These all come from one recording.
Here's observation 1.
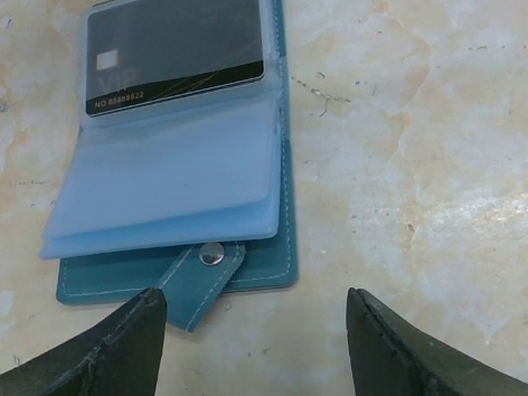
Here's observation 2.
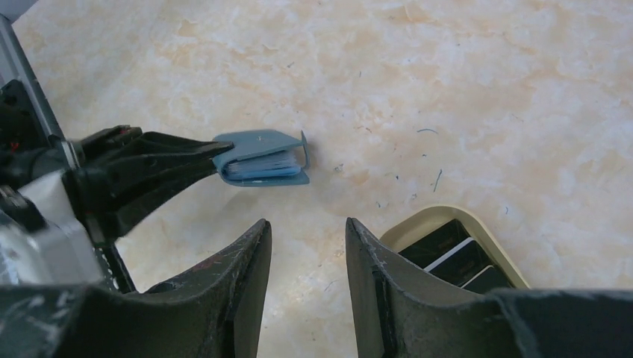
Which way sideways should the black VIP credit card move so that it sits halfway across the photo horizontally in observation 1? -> right
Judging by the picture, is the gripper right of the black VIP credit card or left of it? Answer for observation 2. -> left
